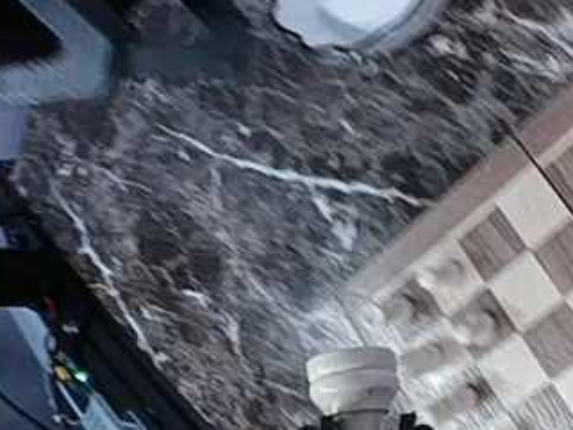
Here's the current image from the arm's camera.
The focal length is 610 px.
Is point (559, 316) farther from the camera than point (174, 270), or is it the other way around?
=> point (174, 270)
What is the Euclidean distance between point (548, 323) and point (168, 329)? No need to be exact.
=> 0.32 m
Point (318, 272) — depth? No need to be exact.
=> 0.41 m
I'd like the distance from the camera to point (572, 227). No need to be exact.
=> 0.28 m
